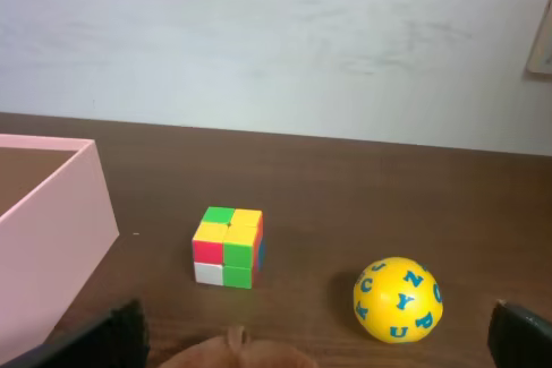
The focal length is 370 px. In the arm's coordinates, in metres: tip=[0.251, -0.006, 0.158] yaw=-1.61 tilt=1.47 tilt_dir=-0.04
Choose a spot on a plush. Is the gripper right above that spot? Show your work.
Plush: pixel (241, 365)
Where the gripper would land: below the image
Offset right in the image ~ -0.035 m
Offset up in the image ~ 0.055 m
Image right, in the arm's axes = (cos(yaw), sin(yaw)) = (cos(-1.61), sin(-1.61)) = (-0.039, -0.999)
Image up, in the arm's axes = (-sin(yaw), cos(yaw)) = (0.999, -0.039)
Move = offset right * image right + offset up * image up = -0.035 * (-0.039, -0.999) + 0.055 * (0.999, -0.039) = (0.056, 0.033) m
Target = tip + move = (0.251, -0.006) + (0.056, 0.033) = (0.307, 0.027) m
Length of the move = sqrt(0.056**2 + 0.033**2) = 0.065 m
Lined up (within 0.02 m)? 0.065 >= 0.02, so no
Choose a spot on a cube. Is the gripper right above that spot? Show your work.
Cube: pixel (229, 246)
Where the gripper would land: below the image
Offset right in the image ~ -0.068 m
Offset up in the image ~ 0.166 m
Image right, in the arm's axes = (cos(yaw), sin(yaw)) = (cos(-1.61), sin(-1.61)) = (-0.039, -0.999)
Image up, in the arm's axes = (-sin(yaw), cos(yaw)) = (0.999, -0.039)
Move = offset right * image right + offset up * image up = -0.068 * (-0.039, -0.999) + 0.166 * (0.999, -0.039) = (0.168, 0.061) m
Target = tip + move = (0.251, -0.006) + (0.168, 0.061) = (0.419, 0.055) m
Length of the move = sqrt(0.168**2 + 0.061**2) = 0.179 m
Lined up (within 0.02 m)? 0.179 >= 0.02, so no
